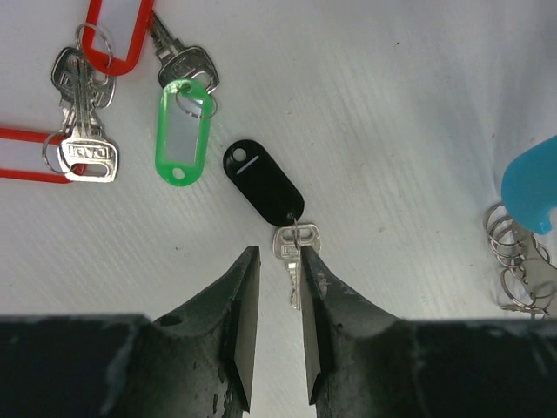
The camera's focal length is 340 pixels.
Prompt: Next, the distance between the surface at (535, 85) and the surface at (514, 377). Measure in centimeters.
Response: Around 17.3 centimeters.

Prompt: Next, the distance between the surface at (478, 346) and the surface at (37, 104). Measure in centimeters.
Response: Around 17.8 centimeters.

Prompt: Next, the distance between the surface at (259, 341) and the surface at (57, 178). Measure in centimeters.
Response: Around 13.6 centimeters.

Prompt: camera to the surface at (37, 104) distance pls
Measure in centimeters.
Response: 14.5 centimeters, roughly.

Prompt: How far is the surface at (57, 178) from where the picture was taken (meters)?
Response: It's 0.154 meters away.

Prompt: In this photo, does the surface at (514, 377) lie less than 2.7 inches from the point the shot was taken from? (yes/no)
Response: Yes.

